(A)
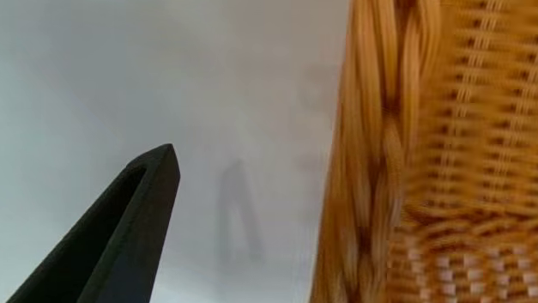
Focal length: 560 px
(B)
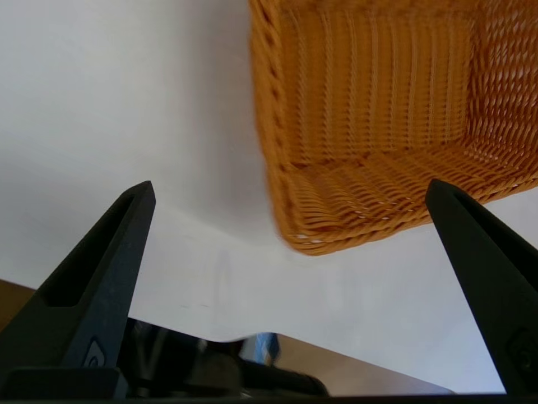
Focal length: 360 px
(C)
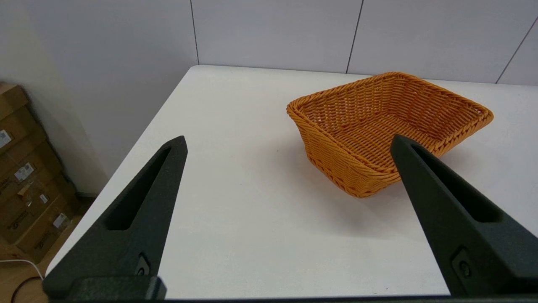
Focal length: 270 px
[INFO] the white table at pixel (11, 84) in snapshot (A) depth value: 0.155 m.
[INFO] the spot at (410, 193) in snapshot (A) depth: 0.192 m.
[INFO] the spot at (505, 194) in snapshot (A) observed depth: 0.196 m.
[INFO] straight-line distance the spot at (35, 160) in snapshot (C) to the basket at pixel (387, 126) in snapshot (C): 1.114 m.
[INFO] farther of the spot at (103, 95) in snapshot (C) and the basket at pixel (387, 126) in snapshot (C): The spot at (103, 95) in snapshot (C).
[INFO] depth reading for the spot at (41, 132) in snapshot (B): 0.215 m.
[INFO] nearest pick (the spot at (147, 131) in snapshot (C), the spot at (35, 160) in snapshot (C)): The spot at (147, 131) in snapshot (C).
